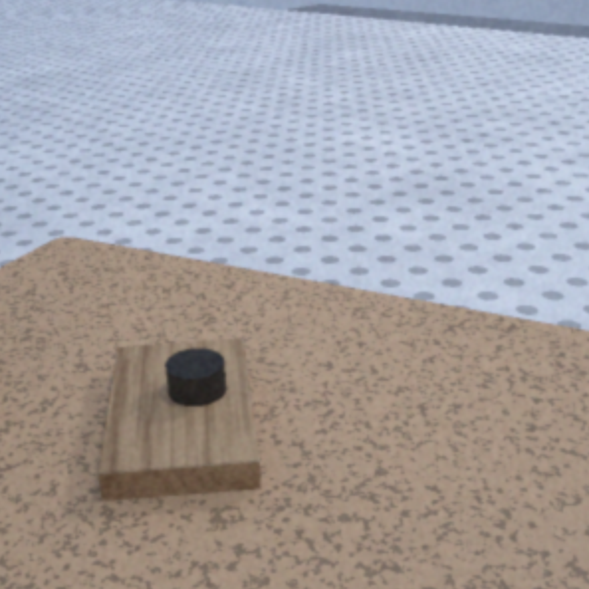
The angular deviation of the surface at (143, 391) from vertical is 90°.
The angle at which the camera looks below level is 26°.
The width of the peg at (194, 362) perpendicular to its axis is 1.9 centimeters.
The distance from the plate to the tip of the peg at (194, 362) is 1.0 centimeters.
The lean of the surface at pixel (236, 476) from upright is 0°.
